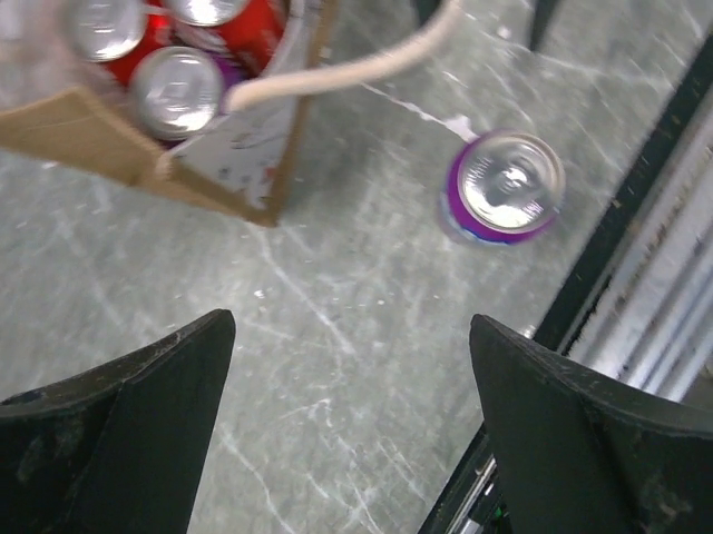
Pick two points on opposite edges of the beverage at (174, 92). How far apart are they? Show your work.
Real size: about 5.7 cm
Opposite edges: (135, 113), (220, 70)
Size in pixels = sqrt((220 - 135)^2 + (113 - 70)^2) = 95 px
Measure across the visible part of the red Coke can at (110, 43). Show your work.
Real size: about 5.7 cm
Opposite edges: (69, 43), (169, 43)
Size in pixels = 169 - 69 = 100 px
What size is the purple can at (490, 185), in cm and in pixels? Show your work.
Real size: about 6.2 cm
Opposite edges: (446, 182), (564, 191)
Size in pixels = sqrt((564 - 446)^2 + (191 - 182)^2) = 118 px
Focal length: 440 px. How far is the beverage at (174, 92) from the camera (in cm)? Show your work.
Depth = focal length * real size / size in pixels = 440 * 5.7 / 95 = 26.4 cm
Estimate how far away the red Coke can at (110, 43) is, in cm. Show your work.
Depth = focal length * real size / size in pixels = 440 * 5.7 / 100 = 25.1 cm
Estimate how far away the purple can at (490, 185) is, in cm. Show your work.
Depth = focal length * real size / size in pixels = 440 * 6.2 / 118 = 23.1 cm
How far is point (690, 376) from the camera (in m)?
0.327
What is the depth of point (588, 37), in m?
0.332
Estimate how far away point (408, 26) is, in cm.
34.7
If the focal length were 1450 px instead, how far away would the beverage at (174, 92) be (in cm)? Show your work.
Depth = focal length * real size / size in pixels = 1450 * 5.7 / 95 = 87.0 cm
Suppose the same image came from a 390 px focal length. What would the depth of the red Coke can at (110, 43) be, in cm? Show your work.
Depth = focal length * real size / size in pixels = 390 * 5.7 / 100 = 22.2 cm
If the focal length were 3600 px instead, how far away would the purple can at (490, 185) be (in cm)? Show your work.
Depth = focal length * real size / size in pixels = 3600 * 6.2 / 118 = 189.2 cm
